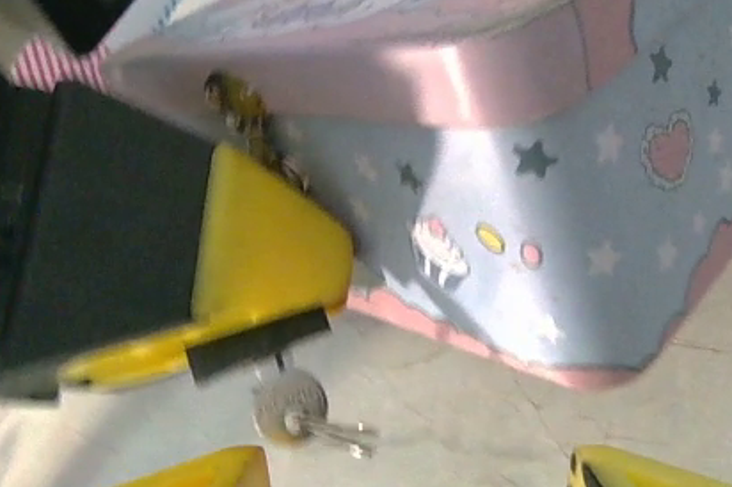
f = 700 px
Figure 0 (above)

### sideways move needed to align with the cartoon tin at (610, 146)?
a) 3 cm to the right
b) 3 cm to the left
a

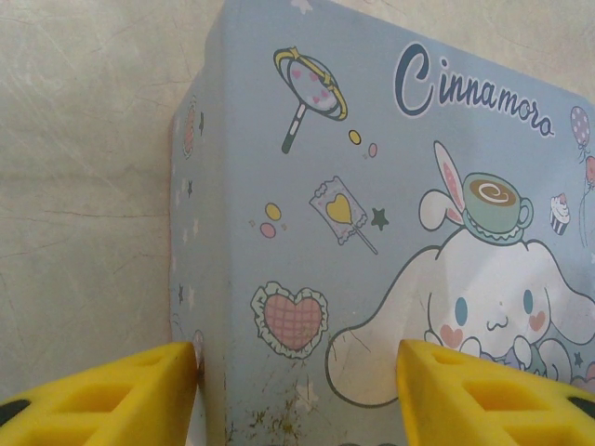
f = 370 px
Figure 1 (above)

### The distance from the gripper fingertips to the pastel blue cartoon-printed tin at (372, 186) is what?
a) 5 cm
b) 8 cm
a

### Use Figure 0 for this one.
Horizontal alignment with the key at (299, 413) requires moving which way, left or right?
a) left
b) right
a

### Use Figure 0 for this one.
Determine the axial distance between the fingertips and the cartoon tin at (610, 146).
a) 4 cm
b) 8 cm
a

